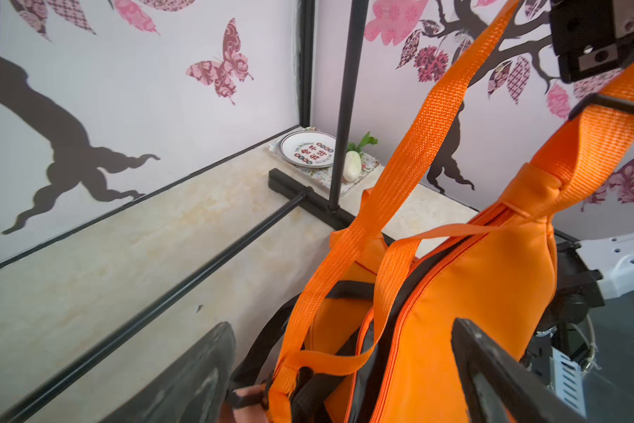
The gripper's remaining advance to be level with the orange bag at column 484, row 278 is 9 cm.
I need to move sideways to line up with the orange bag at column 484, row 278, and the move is 12 cm to the right.
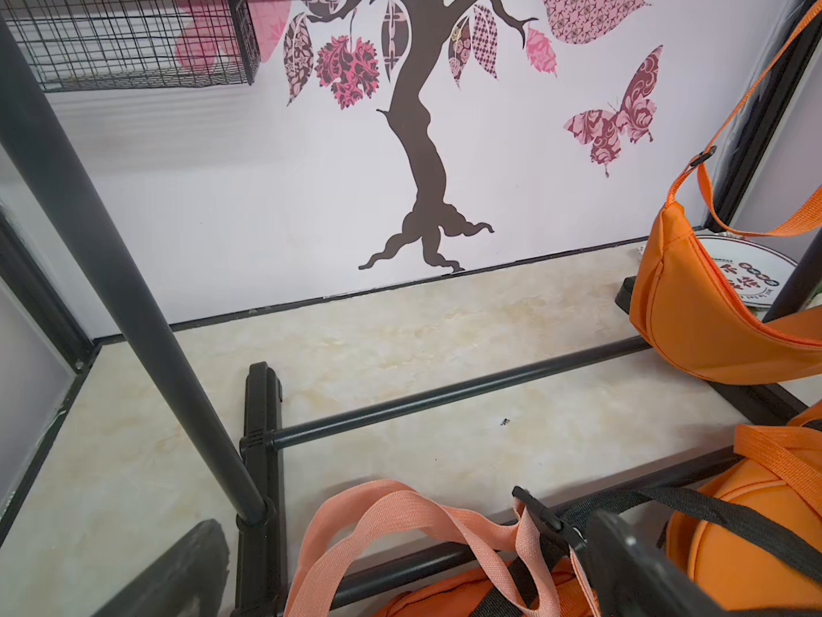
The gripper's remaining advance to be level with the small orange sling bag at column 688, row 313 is 26 cm.
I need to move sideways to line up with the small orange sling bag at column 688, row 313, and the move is 26 cm to the right.
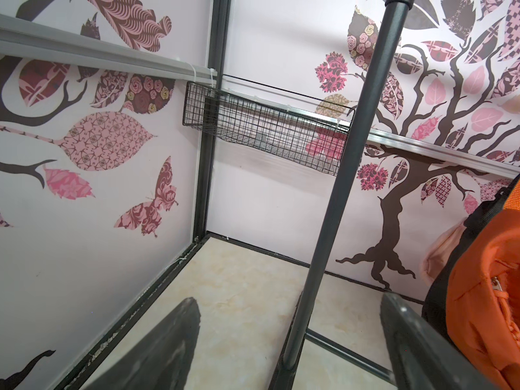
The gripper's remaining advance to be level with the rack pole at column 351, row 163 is 18 cm.
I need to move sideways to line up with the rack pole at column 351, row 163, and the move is 7 cm to the right.
